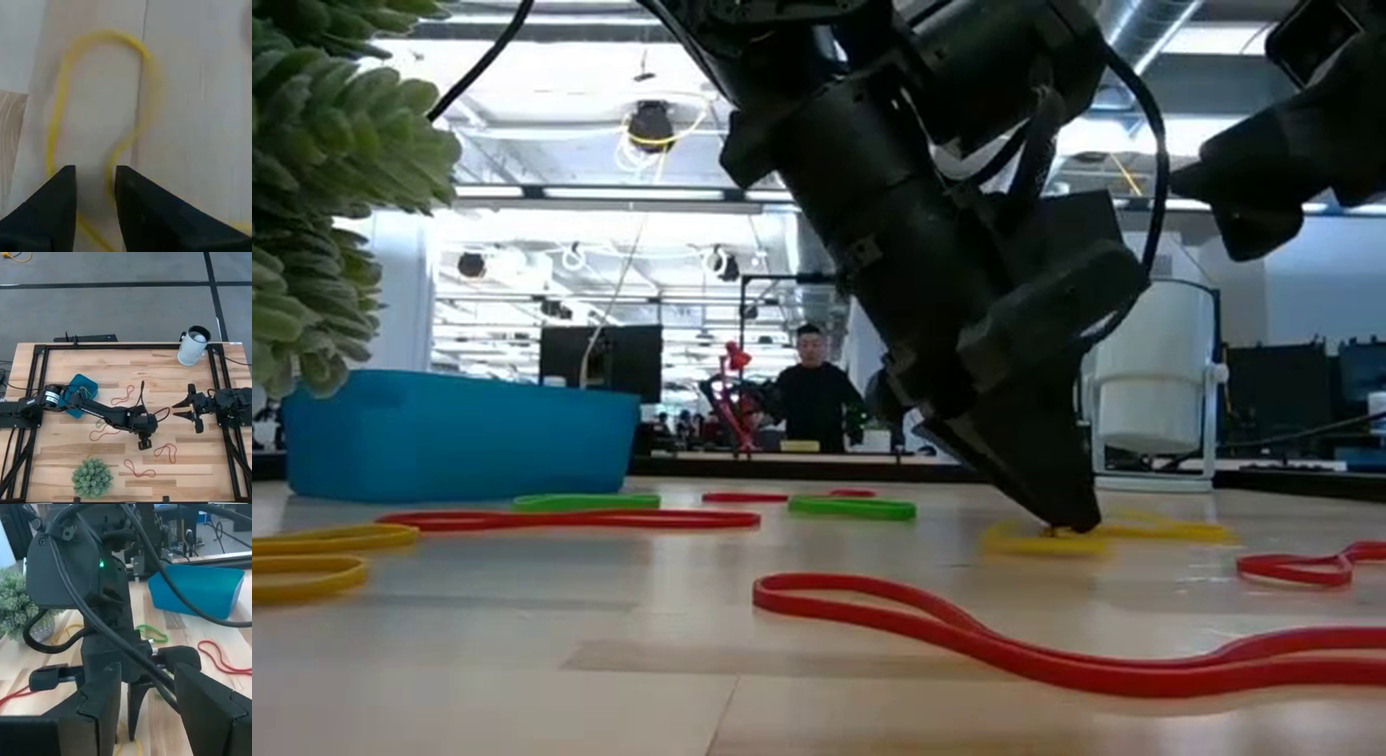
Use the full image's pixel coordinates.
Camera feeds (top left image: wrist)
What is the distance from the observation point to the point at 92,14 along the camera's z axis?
0.408 ft

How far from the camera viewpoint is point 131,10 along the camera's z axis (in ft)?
0.421

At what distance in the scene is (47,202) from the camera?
73mm

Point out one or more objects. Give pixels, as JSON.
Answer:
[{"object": "yellow rubber band", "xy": [60, 98]}]

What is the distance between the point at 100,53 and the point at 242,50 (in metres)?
0.059

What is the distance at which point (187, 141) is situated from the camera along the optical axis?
0.119 metres

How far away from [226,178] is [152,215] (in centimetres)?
5.5

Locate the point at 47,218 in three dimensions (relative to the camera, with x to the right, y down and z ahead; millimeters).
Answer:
(-18, 21, 64)

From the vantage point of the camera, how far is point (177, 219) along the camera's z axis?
0.069 meters

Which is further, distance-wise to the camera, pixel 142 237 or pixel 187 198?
pixel 187 198

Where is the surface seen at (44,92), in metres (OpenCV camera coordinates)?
(-0.032, -0.013, 0.112)

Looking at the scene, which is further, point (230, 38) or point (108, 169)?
point (230, 38)

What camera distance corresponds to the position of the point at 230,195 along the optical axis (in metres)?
0.117

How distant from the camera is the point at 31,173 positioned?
0.104 metres

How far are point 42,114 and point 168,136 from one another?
0.049m

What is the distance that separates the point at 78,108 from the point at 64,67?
0.059ft

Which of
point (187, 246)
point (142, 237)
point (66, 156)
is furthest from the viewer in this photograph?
point (66, 156)

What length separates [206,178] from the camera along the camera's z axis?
117 millimetres
